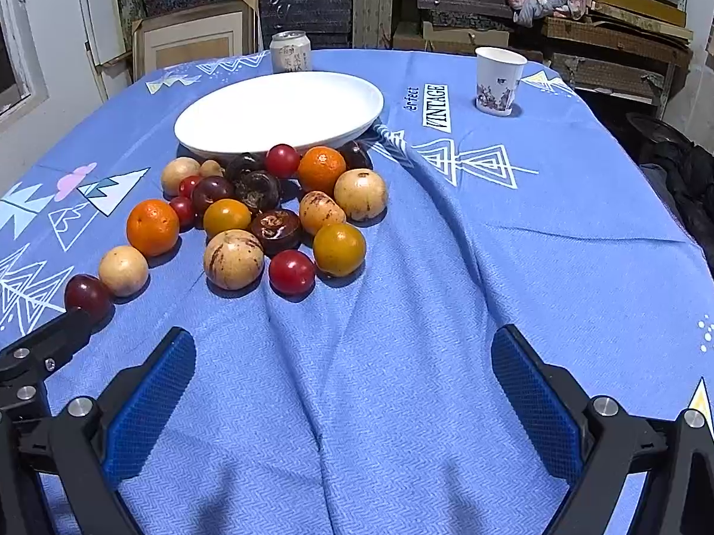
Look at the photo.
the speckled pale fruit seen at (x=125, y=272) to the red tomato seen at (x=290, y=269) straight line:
130 millimetres
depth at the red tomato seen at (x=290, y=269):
239 millimetres
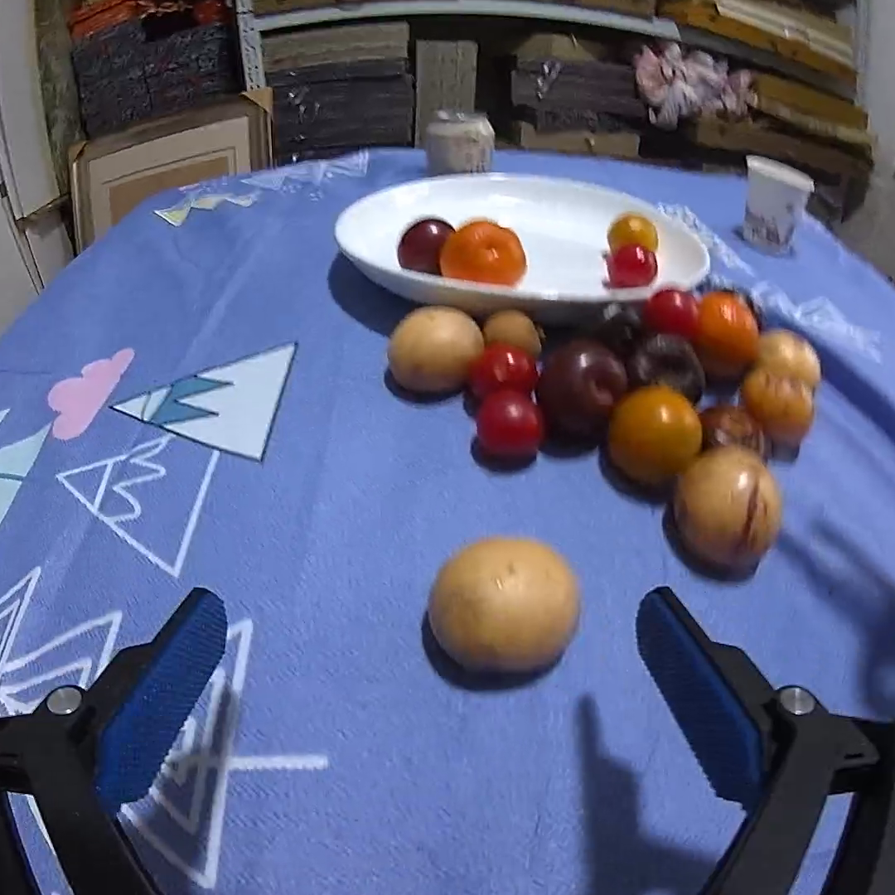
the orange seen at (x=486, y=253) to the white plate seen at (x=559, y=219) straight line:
188 millimetres
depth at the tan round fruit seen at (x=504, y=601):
131 millimetres
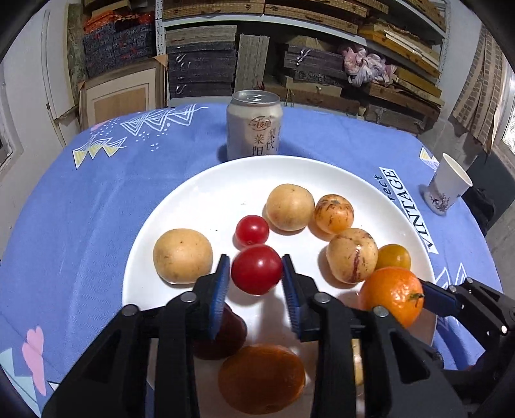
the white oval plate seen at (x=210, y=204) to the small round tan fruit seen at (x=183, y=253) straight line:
66 millimetres
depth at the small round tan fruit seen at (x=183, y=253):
122 millimetres
